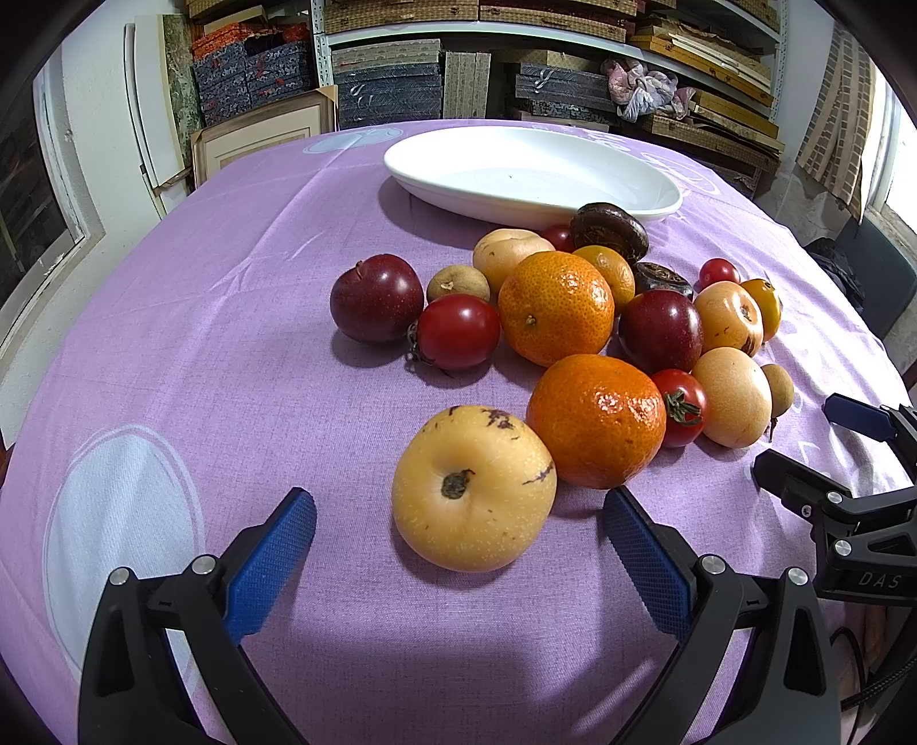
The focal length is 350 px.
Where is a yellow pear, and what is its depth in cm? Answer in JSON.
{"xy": [473, 487], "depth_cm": 8.5}
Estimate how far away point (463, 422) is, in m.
0.09
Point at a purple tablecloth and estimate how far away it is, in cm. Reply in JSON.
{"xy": [230, 402], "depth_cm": 14.3}
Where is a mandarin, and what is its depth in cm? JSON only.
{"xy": [596, 419], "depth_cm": 9.2}
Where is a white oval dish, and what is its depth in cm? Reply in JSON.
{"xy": [533, 172], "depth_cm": 29.3}
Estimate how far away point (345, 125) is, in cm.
101.6
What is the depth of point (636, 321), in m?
0.13
